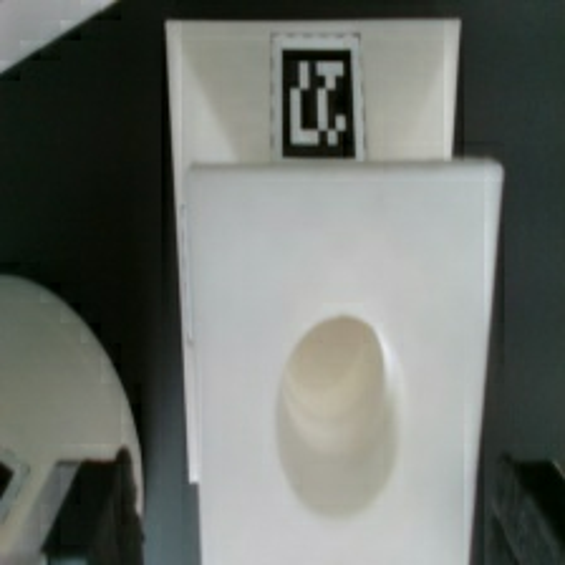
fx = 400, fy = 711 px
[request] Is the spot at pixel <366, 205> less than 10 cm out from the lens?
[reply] yep
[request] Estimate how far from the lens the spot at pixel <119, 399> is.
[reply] 14.2 cm
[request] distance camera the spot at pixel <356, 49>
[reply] 12.1 cm
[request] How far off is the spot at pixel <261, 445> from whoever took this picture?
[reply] 7.8 cm
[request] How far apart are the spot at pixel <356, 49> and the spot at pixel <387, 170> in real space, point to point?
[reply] 5.8 cm
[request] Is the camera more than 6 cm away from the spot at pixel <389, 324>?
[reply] yep
